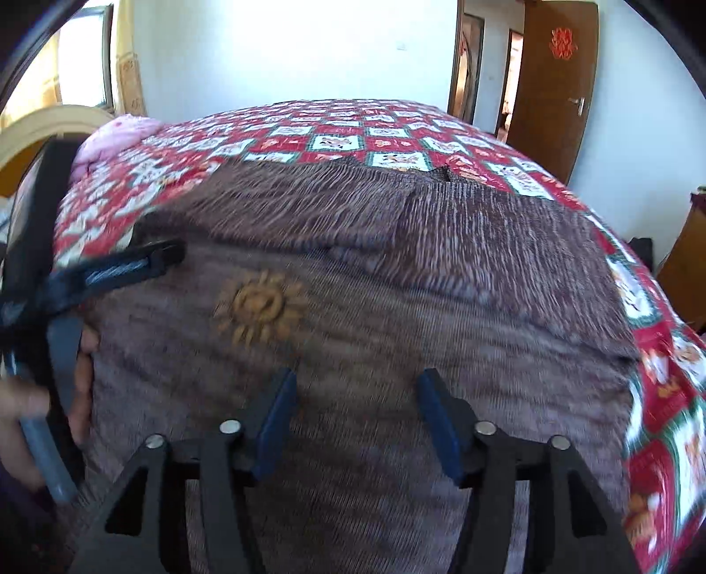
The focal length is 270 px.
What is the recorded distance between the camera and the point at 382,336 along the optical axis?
134mm

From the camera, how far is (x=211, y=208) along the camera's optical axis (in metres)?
0.210

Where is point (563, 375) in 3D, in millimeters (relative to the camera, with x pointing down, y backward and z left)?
(40, -115, -116)

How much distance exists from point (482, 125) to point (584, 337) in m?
4.365

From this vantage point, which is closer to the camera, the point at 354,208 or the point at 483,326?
the point at 483,326

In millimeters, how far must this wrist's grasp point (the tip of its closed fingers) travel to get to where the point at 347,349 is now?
15

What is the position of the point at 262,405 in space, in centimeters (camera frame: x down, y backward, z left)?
(3.4, -8.3, 3.1)

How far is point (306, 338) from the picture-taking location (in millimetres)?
133

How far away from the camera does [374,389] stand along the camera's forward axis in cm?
11.7

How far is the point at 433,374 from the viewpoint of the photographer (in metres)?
0.106

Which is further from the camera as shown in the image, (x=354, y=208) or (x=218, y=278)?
(x=354, y=208)

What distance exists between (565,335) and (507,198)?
0.480 feet

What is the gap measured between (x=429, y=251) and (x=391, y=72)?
2.270 metres

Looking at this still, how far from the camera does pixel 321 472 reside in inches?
3.71

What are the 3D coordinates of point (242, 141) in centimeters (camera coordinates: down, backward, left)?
(-31.0, -41.6, 21.5)

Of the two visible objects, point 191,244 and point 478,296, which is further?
point 191,244

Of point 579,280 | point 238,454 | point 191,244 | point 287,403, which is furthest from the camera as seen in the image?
point 191,244

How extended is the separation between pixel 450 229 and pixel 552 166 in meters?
2.355

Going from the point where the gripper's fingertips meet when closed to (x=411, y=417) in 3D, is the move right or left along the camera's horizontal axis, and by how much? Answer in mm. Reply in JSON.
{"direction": "right", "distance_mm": 23}

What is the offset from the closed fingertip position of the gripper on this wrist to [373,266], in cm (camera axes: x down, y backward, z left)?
(-5.9, -3.5, -0.9)

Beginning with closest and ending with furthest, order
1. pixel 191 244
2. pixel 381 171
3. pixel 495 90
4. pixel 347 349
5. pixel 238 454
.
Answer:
pixel 238 454 → pixel 347 349 → pixel 191 244 → pixel 381 171 → pixel 495 90

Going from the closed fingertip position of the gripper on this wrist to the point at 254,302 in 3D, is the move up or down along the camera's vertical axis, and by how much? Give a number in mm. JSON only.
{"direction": "up", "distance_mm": 38}

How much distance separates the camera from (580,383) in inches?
4.34

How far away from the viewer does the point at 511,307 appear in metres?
0.143

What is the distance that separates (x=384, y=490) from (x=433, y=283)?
0.371 ft

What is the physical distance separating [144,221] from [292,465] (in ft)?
0.768

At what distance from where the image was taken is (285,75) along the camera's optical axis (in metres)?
1.499
